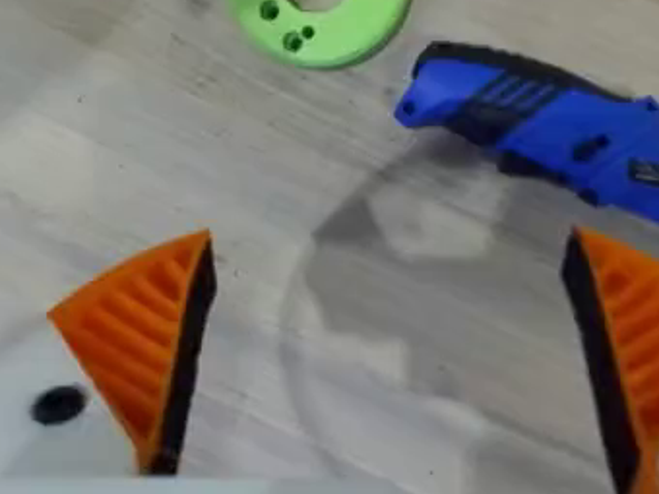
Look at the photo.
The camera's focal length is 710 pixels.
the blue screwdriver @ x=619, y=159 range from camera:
30.3 cm
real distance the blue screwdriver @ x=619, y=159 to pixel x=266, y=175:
17.5 cm
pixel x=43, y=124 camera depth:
39.1 cm
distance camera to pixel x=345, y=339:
38.0 cm
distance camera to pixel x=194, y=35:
37.0 cm
